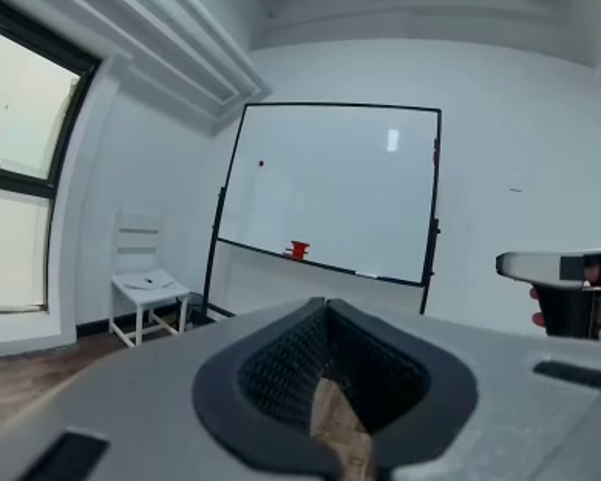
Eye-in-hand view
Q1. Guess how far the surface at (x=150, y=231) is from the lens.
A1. around 159.6 cm

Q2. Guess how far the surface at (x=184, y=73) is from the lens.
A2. around 142.0 cm

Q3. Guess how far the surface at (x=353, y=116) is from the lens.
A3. around 112.9 cm

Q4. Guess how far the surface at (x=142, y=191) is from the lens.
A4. around 146.3 cm

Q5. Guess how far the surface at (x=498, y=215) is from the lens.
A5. around 112.6 cm

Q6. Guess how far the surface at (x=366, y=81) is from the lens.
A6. around 138.8 cm

